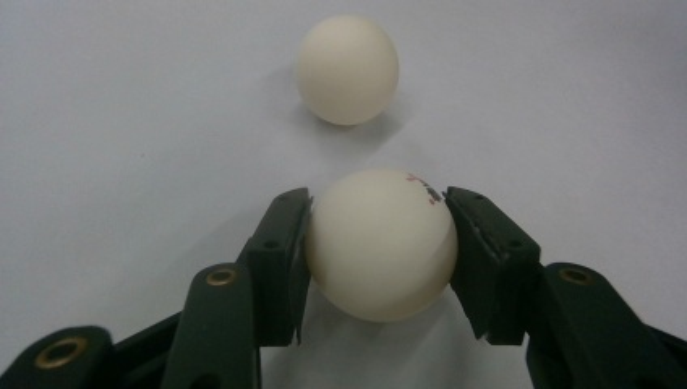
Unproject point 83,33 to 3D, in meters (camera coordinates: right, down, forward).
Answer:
(-0.116, -0.072, 0.156)

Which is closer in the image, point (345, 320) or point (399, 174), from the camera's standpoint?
point (399, 174)

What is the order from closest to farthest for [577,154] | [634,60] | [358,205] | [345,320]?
[358,205] < [345,320] < [577,154] < [634,60]

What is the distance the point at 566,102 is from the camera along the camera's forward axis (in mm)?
168

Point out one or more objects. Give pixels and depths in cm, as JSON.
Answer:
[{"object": "marked ball", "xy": [379, 243], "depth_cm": 6.6}]

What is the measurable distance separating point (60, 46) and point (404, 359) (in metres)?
0.185

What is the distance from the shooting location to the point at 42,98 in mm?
135

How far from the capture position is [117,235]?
109 mm

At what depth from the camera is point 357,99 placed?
12.2cm

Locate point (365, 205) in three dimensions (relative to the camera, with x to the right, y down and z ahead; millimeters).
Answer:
(5, 2, 68)

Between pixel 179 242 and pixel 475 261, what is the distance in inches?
3.44

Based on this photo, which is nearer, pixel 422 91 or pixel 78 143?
pixel 78 143

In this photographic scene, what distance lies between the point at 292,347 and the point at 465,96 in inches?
5.12

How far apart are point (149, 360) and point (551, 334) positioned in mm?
72

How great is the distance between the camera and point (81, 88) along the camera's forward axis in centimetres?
13.9

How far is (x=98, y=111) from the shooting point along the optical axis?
0.440 ft

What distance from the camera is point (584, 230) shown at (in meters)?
0.130

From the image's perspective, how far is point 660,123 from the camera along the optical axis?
0.552 feet
